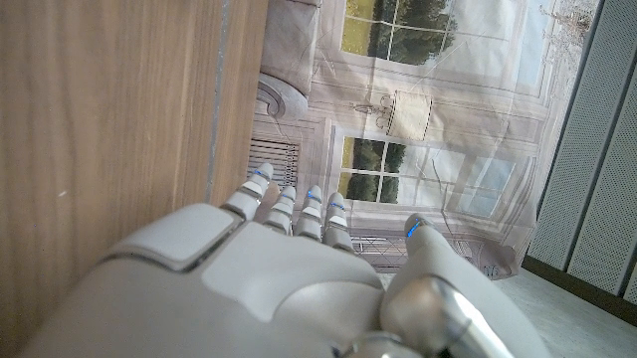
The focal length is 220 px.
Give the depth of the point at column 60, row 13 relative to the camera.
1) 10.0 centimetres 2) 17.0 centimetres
1)
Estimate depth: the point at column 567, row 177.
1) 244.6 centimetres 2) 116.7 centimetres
2)
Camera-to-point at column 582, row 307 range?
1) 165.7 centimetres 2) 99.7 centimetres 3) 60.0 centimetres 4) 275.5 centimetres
2)
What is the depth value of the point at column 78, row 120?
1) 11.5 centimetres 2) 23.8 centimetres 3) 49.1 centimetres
1)
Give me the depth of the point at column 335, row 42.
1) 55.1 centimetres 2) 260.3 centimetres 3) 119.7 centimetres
1)
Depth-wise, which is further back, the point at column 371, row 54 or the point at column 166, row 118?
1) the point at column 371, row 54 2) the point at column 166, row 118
1)
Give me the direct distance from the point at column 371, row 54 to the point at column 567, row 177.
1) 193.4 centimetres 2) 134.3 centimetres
2)
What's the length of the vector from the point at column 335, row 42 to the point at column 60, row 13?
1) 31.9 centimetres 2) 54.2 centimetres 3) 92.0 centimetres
2)
